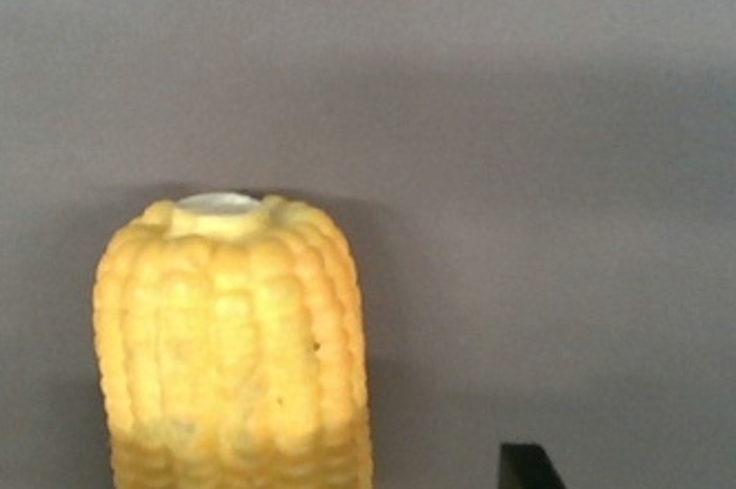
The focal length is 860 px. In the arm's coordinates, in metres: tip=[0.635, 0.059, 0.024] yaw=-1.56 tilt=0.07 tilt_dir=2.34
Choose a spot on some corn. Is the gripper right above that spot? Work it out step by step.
Corn: at (227, 323)
Spot straight below the gripper: (253, 463)
Offset right in the image: about -0.001 m
Offset up in the image: about 0.035 m
Image right, in the arm's axes = (cos(yaw), sin(yaw)) = (cos(-1.56), sin(-1.56)) = (0.011, -1.000)
Image up, in the arm's axes = (-sin(yaw), cos(yaw)) = (1.000, 0.011)
Move = offset right * image right + offset up * image up = -0.001 * (0.011, -1.000) + 0.035 * (1.000, 0.011) = (0.035, 0.001) m
Target = tip + move = (0.635, 0.059) + (0.035, 0.001) = (0.670, 0.060) m
Distance to move = sqrt(0.035^2 + 0.001^2) = 0.035 m
Lined up (within 0.02 m)? 0.035 >= 0.02, so no
